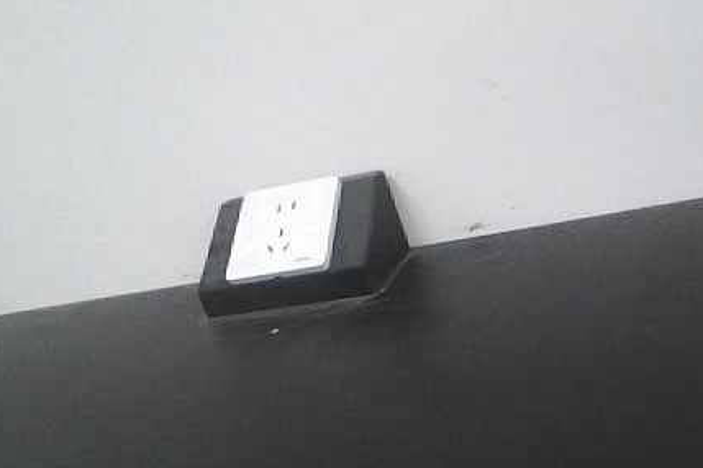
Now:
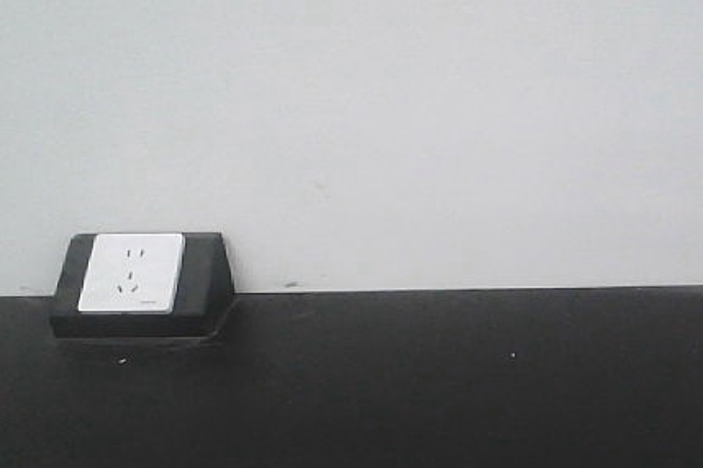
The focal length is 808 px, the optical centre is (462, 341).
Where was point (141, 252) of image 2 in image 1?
[293, 204]
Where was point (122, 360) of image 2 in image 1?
[274, 331]
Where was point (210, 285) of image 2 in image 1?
[372, 231]
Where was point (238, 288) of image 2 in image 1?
[412, 240]
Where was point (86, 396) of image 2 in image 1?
[228, 374]
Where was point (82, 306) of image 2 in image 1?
[231, 275]
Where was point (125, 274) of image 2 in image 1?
[276, 231]
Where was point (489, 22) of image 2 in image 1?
out of view
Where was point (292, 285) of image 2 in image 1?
[477, 227]
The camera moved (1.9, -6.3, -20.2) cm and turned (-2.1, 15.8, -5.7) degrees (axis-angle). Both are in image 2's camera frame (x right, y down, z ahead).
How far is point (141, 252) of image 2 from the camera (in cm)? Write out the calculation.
Same point in image 1: (293, 204)
Lens distortion: small
With the camera's turn undone = (293, 204) rotated by (2.1, -15.8, 5.7) degrees = (56, 128)
Parallax in y = 128 - 252 = -124 px
Pixels from centre = 128 - 341 = -213 px
Depth = (focal length × move down - pixels from centre × move ahead) / parallax = (808 × (-6.3) - (-213) × (-20.2)) / (-124) = (-5090.4 - 4302.6) / (-124) = -9393 / (-124) = 75.8 cm
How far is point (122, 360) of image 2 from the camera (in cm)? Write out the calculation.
Same point in image 1: (274, 331)
Lens distortion: small
With the camera's turn undone = (274, 331) rotated by (2.1, -15.8, 5.7) degrees = (20, 266)
Parallax in x = 20 - 122 = -102 px
Pixels from centre = 20 - 462 = -442 px
Depth = (focal length × move right - pixels from centre × move ahead) / parallax = (808 × 1.9 - (-442) × (-20.2)) / (-102) = (1535.2 - 8928.4) / (-102) = -7393.2 / (-102) = 72.5 cm
